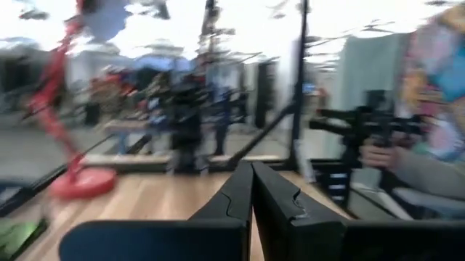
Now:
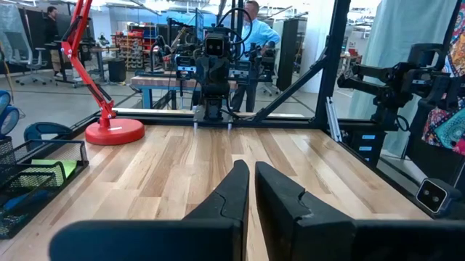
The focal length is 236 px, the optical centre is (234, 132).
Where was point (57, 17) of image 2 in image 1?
[29, 65]
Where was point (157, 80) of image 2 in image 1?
[130, 127]
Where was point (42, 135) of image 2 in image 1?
[2, 193]
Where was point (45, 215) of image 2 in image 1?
out of view
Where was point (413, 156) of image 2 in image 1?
[387, 189]
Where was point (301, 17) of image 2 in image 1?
[271, 61]
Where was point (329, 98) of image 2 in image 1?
[298, 140]
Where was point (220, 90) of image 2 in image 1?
[193, 138]
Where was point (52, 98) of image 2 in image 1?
[18, 145]
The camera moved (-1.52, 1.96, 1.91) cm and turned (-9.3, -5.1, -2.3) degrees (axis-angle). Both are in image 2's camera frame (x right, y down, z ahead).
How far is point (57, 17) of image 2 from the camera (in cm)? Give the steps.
Match in image 1: (29, 65)
Lens distortion: small
Without the rotation = (29, 65) rotated by (9.3, 5.1, 2.3) degrees = (56, 20)
Disparity in y = 20 − 17 = 3 px, too small to triangulate
Depth ≈ 434.3 cm
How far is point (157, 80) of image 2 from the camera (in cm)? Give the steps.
Match in image 1: (130, 127)
Lens distortion: small
Without the rotation = (130, 127) rotated by (9.3, 5.1, 2.3) degrees = (154, 85)
Disparity in y = 85 − 80 = 5 px, too small to triangulate
Depth ≈ 173.3 cm
